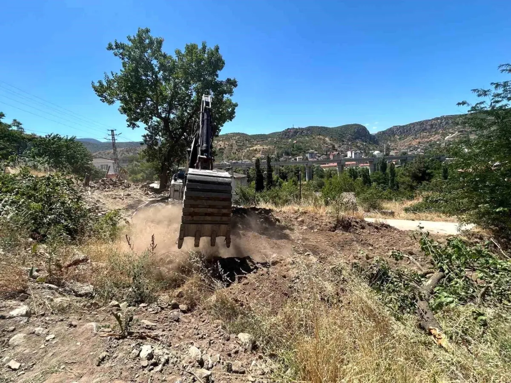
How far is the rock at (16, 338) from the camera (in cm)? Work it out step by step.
Endpoints: (8, 343), (25, 335)
True size ≈ 17.1 cm
Apparent size = √((25 - 8)² + (343 - 335)²) = 19 px
Focal length ≈ 250 px
Depth = focal length × true size / apparent size = 250 × 17.1 / 19 = 225.0 cm
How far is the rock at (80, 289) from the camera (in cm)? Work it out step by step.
Endpoints: (66, 286), (94, 292)
True size ≈ 38.9 cm
Apparent size = √((94 - 66)² + (292 - 286)²) = 29 px
Depth = focal length × true size / apparent size = 250 × 38.9 / 29 = 335.3 cm
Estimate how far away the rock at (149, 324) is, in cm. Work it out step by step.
Endpoints: (139, 320), (156, 327)
True size ≈ 21.1 cm
Apparent size = √((156 - 139)² + (327 - 320)²) = 18 px
Depth = focal length × true size / apparent size = 250 × 21.1 / 18 = 293.1 cm
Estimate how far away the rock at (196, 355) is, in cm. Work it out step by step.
Endpoints: (188, 349), (202, 359)
True size ≈ 16.8 cm
Apparent size = √((202 - 188)² + (359 - 349)²) = 17 px
Depth = focal length × true size / apparent size = 250 × 16.8 / 17 = 247.1 cm
